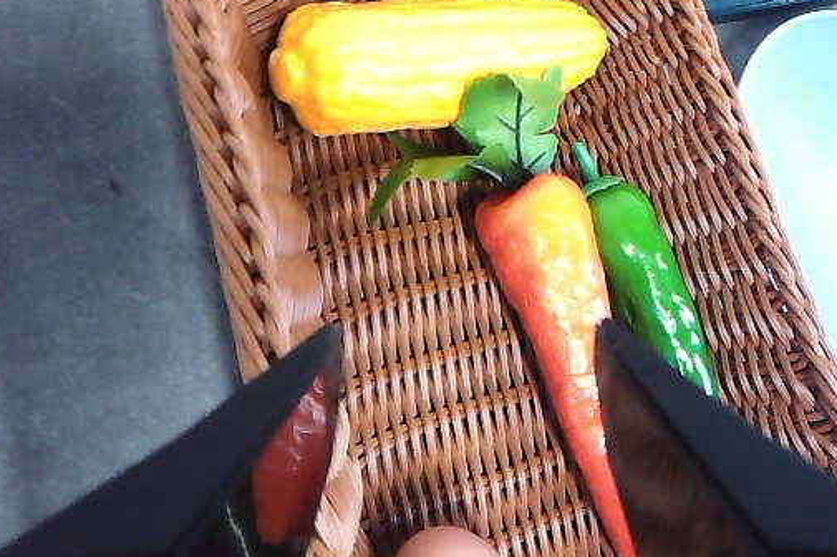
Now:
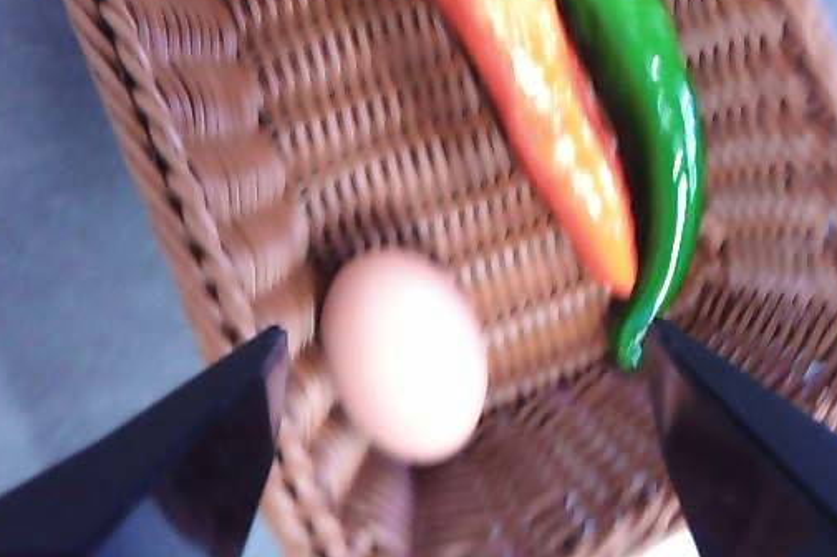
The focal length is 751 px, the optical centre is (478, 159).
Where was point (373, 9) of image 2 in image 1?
[442, 280]
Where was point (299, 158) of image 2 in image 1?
[363, 419]
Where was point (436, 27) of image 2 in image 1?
[494, 300]
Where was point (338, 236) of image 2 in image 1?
[391, 504]
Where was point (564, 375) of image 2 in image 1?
out of view
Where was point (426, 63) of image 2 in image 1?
[482, 333]
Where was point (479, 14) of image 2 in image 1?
[545, 301]
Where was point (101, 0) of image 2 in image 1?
[258, 281]
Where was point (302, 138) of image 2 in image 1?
[368, 400]
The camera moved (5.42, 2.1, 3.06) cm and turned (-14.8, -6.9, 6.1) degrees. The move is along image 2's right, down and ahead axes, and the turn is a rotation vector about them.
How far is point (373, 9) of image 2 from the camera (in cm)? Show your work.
Match in image 1: (442, 280)
Lens distortion: small
With the camera's turn undone = (442, 280) rotated by (14.8, 6.9, -6.1) degrees = (535, 83)
Disparity in x = 535 - 373 = 162 px
Pixels from centre = 535 - 478 = 57 px
Depth = (focal length * move right - pixels from centre * move ahead) / disparity = (751 * 5.42 - 57 * 3.06) / 162 = (4070.42 - 174.42) / 162 = 3896 / 162 = 24.0 cm
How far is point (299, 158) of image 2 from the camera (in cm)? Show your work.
Match in image 1: (363, 419)
Lens distortion: small
With the camera's turn undone = (363, 419) rotated by (14.8, 6.9, -6.1) degrees = (475, 219)
Disparity in x = 475 - 299 = 176 px
Pixels from centre = 475 - 478 = -3 px
Depth = (focal length * move right - pixels from centre * move ahead) / disparity = (751 * 5.42 - (-3) * 3.06) / 176 = (4070.42 - (-9.18)) / 176 = 4079.6 / 176 = 23.2 cm
